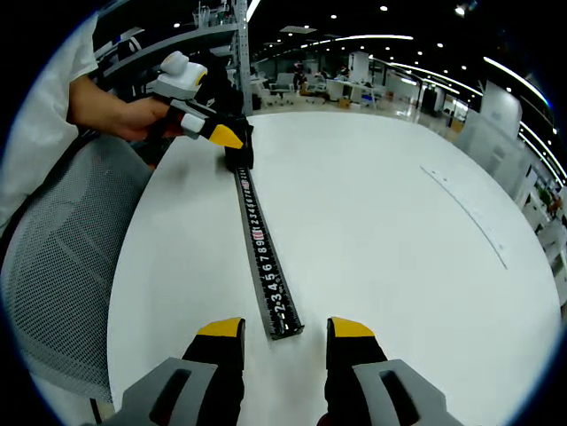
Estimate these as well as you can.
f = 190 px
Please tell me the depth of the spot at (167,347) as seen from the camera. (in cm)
11.2 centimetres
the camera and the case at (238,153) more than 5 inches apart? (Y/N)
Y
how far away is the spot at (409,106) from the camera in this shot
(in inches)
148.2 inches
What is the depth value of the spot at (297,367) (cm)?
11.0 centimetres
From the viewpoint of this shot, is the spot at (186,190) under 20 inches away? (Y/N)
Y
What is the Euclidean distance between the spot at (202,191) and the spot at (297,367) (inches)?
10.5 inches
